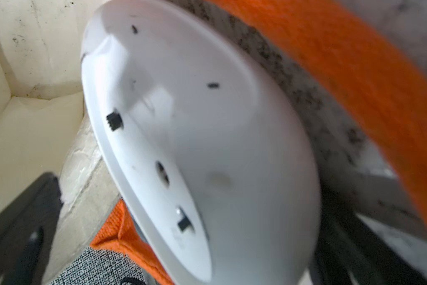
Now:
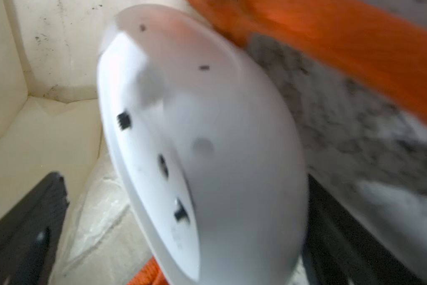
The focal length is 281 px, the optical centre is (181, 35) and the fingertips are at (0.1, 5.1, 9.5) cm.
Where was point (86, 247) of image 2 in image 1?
[63, 214]
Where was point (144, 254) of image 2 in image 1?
[108, 208]
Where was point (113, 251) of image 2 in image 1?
[83, 211]
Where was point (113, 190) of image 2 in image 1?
[82, 159]
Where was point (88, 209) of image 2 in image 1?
[63, 181]
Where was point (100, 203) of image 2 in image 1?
[72, 173]
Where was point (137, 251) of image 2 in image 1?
[102, 206]
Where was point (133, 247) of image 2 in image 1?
[99, 204]
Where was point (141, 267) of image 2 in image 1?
[106, 218]
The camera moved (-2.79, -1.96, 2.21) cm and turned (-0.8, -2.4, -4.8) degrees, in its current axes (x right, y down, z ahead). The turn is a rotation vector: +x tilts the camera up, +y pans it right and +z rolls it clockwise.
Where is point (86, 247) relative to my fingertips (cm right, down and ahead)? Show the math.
Match in image 1: (63, 214)
Lens distortion: small
With the camera's turn undone = (63, 214) rotated by (0.8, 2.4, 4.8) degrees = (64, 196)
Disparity in y = 196 - 247 = -51 px
Pixels from centre = 196 - 35 = 161 px
Depth = (focal length × move down - pixels from centre × move ahead) / disparity = (281 × (-1.96) - 161 × 2.21) / (-51) = (-550.76 - 355.81) / (-51) = -906.57 / (-51) = 17.8 cm
Right of the camera ≈ -6.0 cm
Down from the camera ≈ 12.5 cm
Offset = (right, down, depth) - fingertips = (-6.0, 12.5, 17.8) - (0.1, 5.1, 9.5) = (-6.1, 7.4, 8.3) cm
Is that point where the fingertips would close? no
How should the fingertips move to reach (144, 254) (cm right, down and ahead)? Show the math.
Match in image 1: (108, 208)
Lens distortion: small
With the camera's turn undone = (108, 208) rotated by (0.8, 2.4, 4.8) degrees = (107, 195)
Disparity in y = 195 - 254 = -59 px
Pixels from centre = 195 - 35 = 160 px
Depth = (focal length × move down - pixels from centre × move ahead) / disparity = (281 × (-1.96) - 160 × 2.21) / (-59) = (-550.76 - 353.6) / (-59) = -904.36 / (-59) = 15.3 cm
Right of the camera ≈ -2.0 cm
Down from the camera ≈ 11.1 cm
Offset = (right, down, depth) - fingertips = (-2.0, 11.1, 15.3) - (0.1, 5.1, 9.5) = (-2.1, 6.0, 5.8) cm
Is that point where the fingertips would close? no
